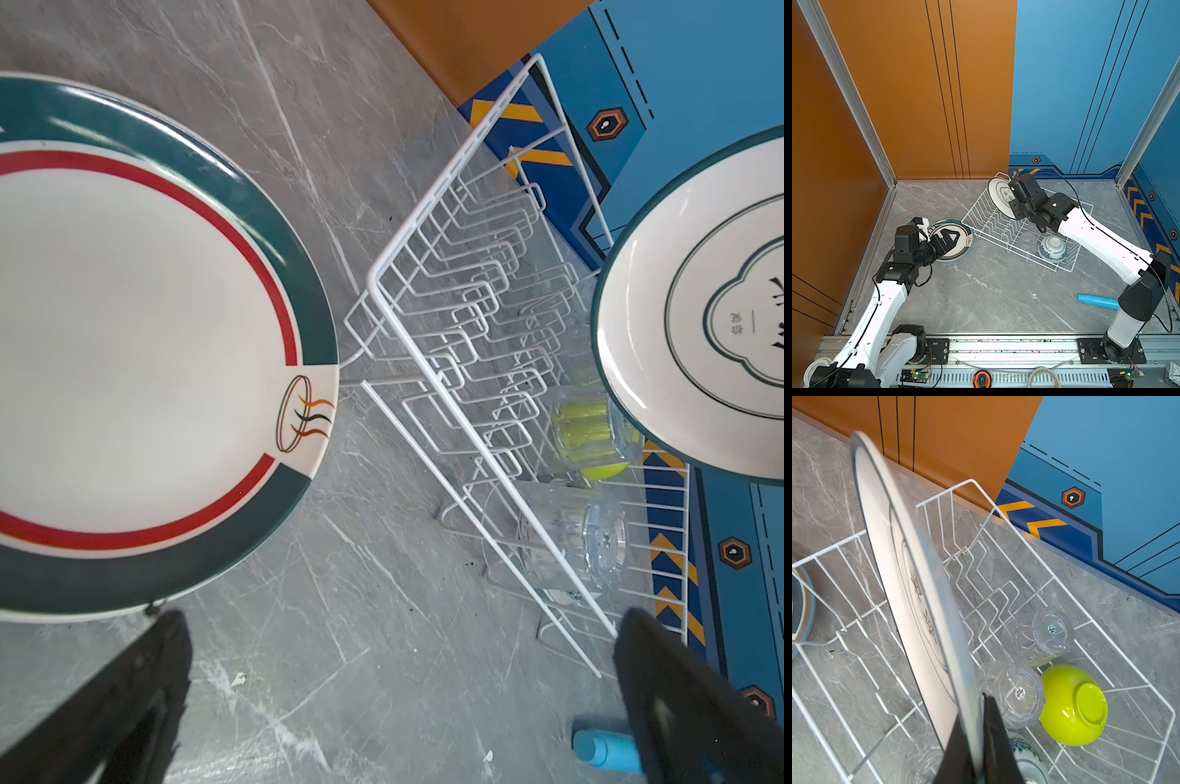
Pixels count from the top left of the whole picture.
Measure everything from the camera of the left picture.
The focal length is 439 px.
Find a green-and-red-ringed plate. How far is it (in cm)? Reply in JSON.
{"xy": [67, 353], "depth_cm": 18.4}
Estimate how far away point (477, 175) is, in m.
0.504
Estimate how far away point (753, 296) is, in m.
0.241
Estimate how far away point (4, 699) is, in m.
0.170
